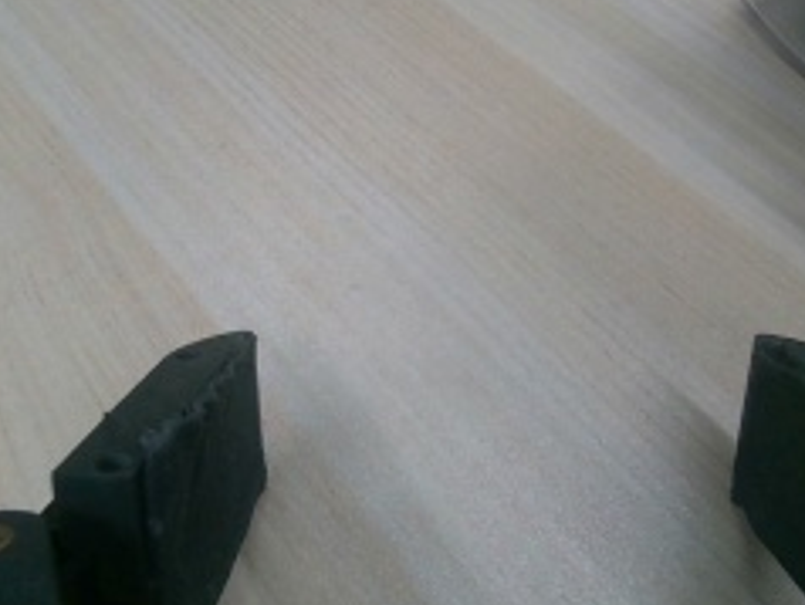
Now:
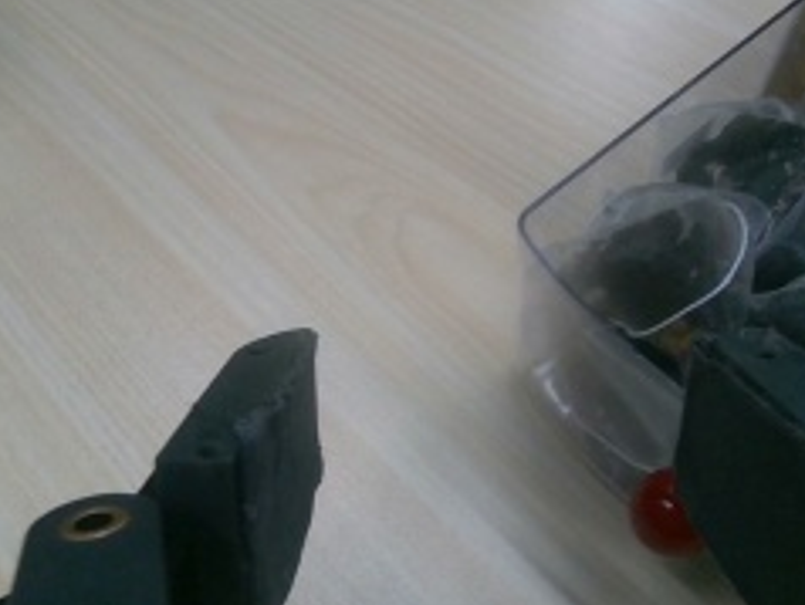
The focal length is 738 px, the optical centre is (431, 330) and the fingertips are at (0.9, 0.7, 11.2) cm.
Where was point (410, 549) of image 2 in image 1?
[624, 195]
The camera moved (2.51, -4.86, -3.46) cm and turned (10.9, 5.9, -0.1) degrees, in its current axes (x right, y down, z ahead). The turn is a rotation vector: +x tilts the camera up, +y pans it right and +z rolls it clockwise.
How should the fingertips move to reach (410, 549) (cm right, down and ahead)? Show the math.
In image 1: (624, 195)
Lens distortion: small
Without the rotation = (624, 195) rotated by (-10.9, -5.9, 0.1) degrees = (542, 339)
Parallax in y = 339 − 549 = -210 px
Pixels from centre = 339 − 330 = 9 px
Depth = (focal length × move down − pixels from centre × move ahead) / parallax = (738 × (-4.86) − 9 × (-3.46)) / (-210) = (-3586.68 − (-31.14)) / (-210) = -3555.54 / (-210) = 16.9 cm
Right of the camera = (x − centre x) × depth / focal length = (410 − 431) × 16.9 / 738 = -0.5 cm
Down from the camera = (y − centre y) × depth / focal length = (549 − 330) × 16.9 / 738 = 5.0 cm
From the fingertips = (right, down, depth) − fingertips = (-0.5, 5.0, 16.9) − (0.9, 0.7, 11.2) = (-1.4, 4.3, 5.7) cm
If I closed now, would that point be between the fingertips? no
